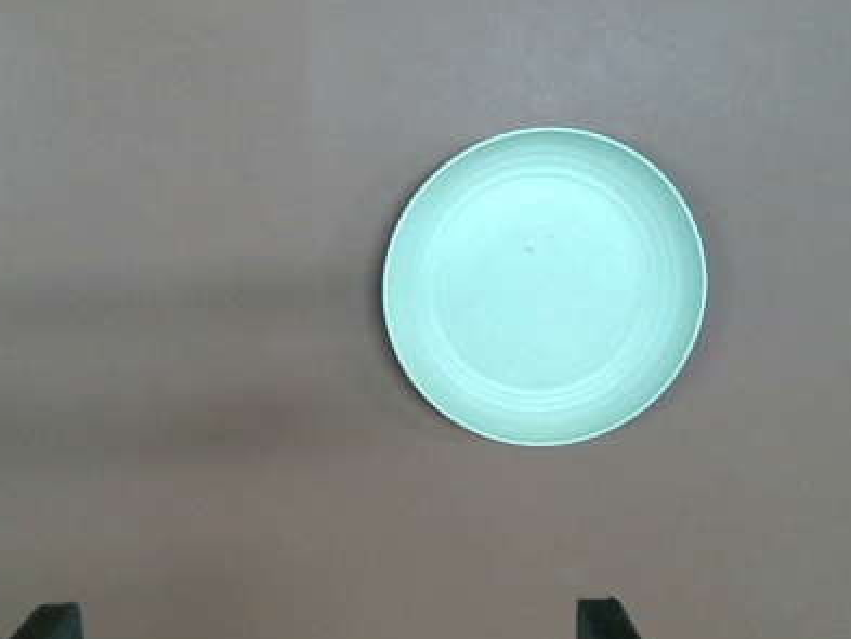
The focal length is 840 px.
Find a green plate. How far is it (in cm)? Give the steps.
Pixel: (544, 284)
Edges: (382, 287), (707, 287)
Span in pixels = 707 − 382 = 325 px
True span ≈ 22.4 cm
Depth = focal length × true span ÷ span in pixels = 840 × 22.4 ÷ 325 = 57.9 cm
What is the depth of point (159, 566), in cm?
64.9
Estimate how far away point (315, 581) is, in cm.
64.7
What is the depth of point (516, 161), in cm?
57.7
